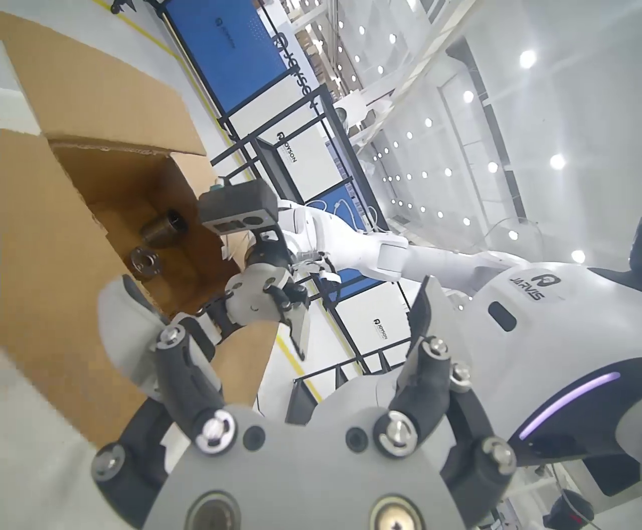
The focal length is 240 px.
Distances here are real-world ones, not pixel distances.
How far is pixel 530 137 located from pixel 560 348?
5080mm

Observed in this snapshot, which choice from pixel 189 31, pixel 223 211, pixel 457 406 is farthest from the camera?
pixel 189 31

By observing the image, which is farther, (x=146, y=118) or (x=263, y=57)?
(x=263, y=57)

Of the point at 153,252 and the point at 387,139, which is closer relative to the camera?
the point at 153,252

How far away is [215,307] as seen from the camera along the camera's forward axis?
0.25 m

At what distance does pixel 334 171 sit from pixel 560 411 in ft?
9.82

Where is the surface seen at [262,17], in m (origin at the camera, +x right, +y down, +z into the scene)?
(-0.490, -2.780, 2.470)

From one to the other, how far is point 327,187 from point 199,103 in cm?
171.0

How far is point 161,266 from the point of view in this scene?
1.443ft

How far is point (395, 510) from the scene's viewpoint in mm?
44

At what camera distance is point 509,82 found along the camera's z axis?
131.80 inches

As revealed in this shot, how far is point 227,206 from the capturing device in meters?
0.20

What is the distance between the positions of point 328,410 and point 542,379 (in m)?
0.40

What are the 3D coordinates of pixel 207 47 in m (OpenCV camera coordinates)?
(-1.139, -2.546, 2.596)

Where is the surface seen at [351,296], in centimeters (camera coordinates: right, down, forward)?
(63.3, 39.0, 343.8)

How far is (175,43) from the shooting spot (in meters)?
2.61

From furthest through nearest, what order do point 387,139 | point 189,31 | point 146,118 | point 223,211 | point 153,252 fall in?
1. point 387,139
2. point 189,31
3. point 153,252
4. point 146,118
5. point 223,211

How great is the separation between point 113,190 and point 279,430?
1.535 ft

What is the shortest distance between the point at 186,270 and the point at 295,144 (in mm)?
2820

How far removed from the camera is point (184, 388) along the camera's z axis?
0.07 metres

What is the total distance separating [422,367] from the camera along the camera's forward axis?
0.247 feet

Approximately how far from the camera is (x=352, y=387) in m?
0.54

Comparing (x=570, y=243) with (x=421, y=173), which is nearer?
(x=570, y=243)
